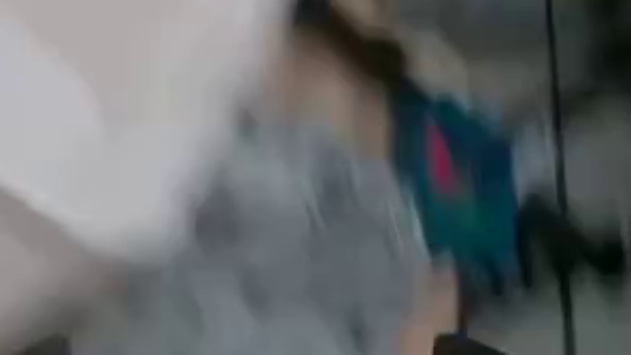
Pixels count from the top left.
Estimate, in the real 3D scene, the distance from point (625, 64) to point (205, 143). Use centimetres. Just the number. 61.9
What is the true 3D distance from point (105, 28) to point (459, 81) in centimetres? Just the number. 51.4
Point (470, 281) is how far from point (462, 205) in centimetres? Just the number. 7.7
